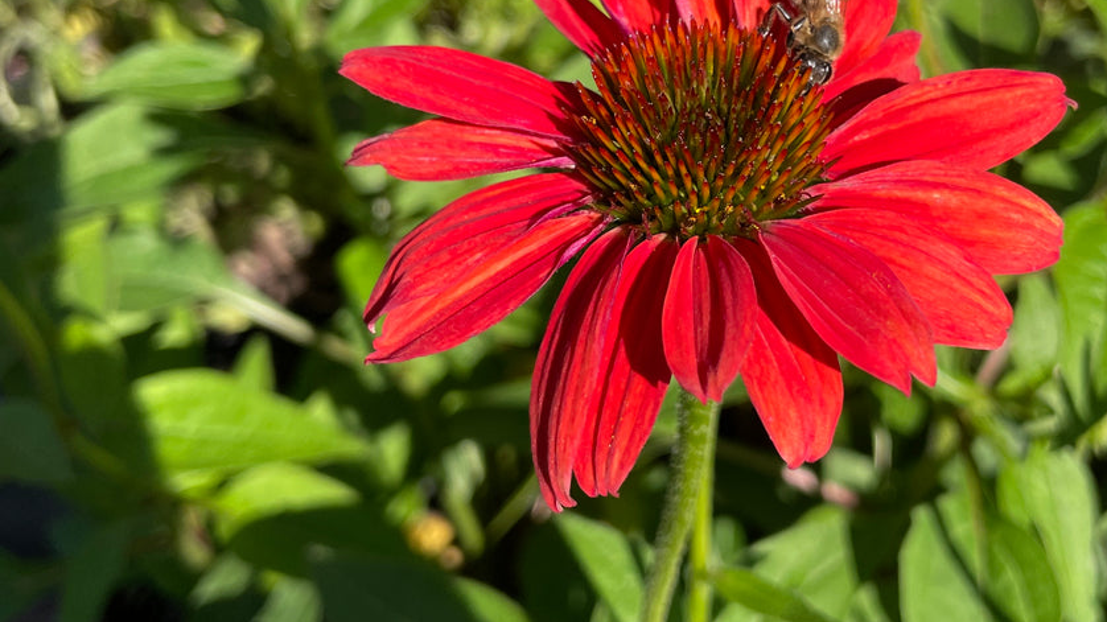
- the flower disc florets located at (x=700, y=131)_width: 3.1 cm
